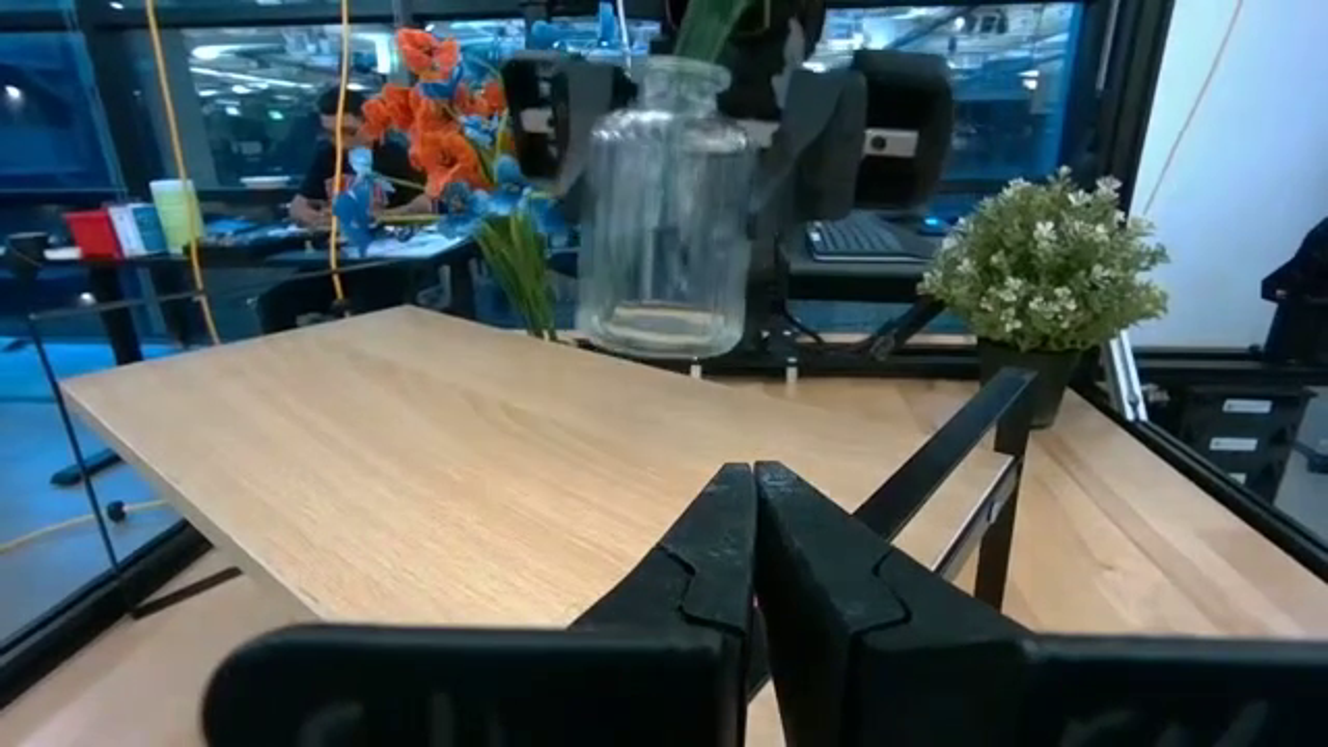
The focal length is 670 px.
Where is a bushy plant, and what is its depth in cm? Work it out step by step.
Pixel: (1044, 260)
Edge pixels: (1005, 189), (1079, 349)
Apparent span = sqrt((1079 - 1005)^2 + (349 - 189)^2) = 176 px
Actual span: about 15.2 cm
Depth = focal length * actual span / apparent span = 670 * 15.2 / 176 = 57.9 cm
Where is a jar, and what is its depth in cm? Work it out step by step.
Pixel: (671, 164)
Edge pixels: (658, 358), (679, 58)
Apparent span = sqrt((679 - 658)^2 + (358 - 58)^2) = 301 px
Actual span: about 10.4 cm
Depth = focal length * actual span / apparent span = 670 * 10.4 / 301 = 23.1 cm
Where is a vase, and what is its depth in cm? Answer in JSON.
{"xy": [1053, 364], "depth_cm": 58.2}
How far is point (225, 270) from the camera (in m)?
1.969
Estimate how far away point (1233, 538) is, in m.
0.456
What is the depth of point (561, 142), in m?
0.303
